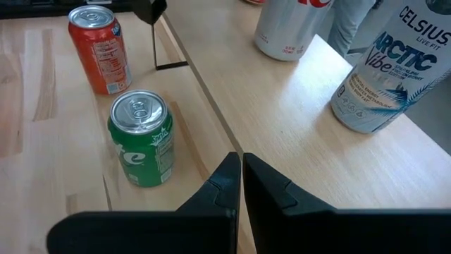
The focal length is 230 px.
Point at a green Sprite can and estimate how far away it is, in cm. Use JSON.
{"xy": [141, 137], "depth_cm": 21.0}
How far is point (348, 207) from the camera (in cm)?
17.3
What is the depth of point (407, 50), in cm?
15.6
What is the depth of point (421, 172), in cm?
20.3
